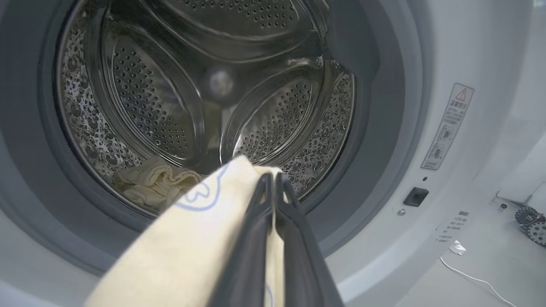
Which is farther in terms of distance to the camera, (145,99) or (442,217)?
(145,99)

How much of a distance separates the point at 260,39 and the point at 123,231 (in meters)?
0.405

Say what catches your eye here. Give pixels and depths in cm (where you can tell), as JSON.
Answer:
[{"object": "white cable", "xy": [469, 276]}, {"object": "held garment", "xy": [191, 238]}, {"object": "steel drum", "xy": [204, 85], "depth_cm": 45.8}]

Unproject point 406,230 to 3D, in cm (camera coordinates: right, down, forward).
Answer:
(15.4, 9.5, 23.8)

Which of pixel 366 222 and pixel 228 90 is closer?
pixel 366 222

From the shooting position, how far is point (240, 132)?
51.4 cm

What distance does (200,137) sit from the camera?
51.0 cm

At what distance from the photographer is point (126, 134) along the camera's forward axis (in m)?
0.442

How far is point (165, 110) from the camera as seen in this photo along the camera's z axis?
0.472 meters

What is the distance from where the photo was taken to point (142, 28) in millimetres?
389

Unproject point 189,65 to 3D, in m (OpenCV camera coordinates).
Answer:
(-0.176, -0.175, 0.435)

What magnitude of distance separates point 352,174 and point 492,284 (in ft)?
3.908

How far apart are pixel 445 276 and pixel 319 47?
41.14 inches

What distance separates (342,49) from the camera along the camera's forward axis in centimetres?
19.6

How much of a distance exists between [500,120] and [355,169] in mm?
132

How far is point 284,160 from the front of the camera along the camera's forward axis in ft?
1.746

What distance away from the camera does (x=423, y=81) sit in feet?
0.502

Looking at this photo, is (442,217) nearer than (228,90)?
Yes
